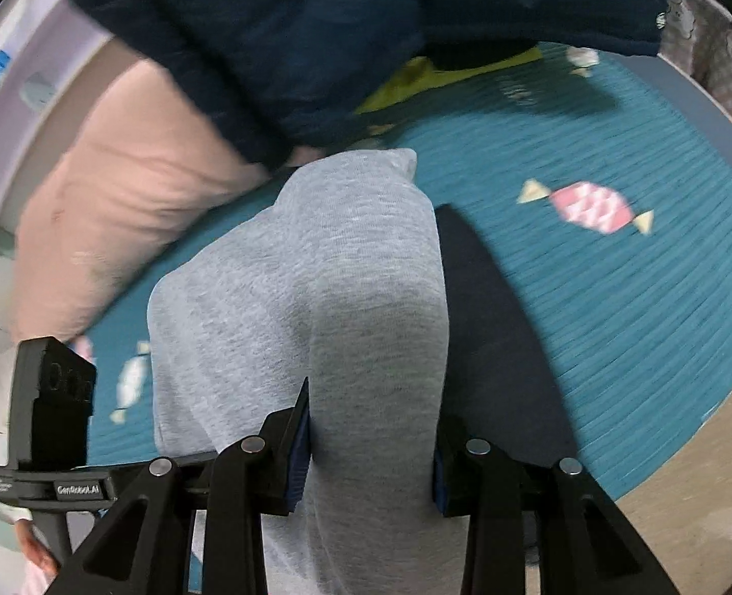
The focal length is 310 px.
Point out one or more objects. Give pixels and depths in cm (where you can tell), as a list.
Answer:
- mat [616,308]: 23.4 cm
- pink garment [122,206]: 34.4 cm
- yellow-green cloth [428,78]: 40.0 cm
- dark blue padded jacket [336,43]

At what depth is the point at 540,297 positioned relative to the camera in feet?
0.899

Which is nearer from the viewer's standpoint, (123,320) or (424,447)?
(424,447)

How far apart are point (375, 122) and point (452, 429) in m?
0.465

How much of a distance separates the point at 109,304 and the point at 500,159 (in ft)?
2.667

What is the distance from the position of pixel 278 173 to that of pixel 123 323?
1.531ft

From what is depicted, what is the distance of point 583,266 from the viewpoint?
10.41 inches

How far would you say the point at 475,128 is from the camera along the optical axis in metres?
0.370

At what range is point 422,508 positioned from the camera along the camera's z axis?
0.084 m

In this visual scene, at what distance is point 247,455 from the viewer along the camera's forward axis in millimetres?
72

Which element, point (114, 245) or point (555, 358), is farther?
point (114, 245)

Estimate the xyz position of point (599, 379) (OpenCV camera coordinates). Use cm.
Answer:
(21.7, 7.3, 22.1)

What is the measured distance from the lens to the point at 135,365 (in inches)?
18.46

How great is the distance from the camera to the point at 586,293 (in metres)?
0.255

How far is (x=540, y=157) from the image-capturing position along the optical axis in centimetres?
32.3

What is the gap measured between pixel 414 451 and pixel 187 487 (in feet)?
0.223

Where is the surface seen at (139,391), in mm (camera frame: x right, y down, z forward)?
(-421, 170, 445)

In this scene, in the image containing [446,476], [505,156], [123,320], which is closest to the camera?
[446,476]
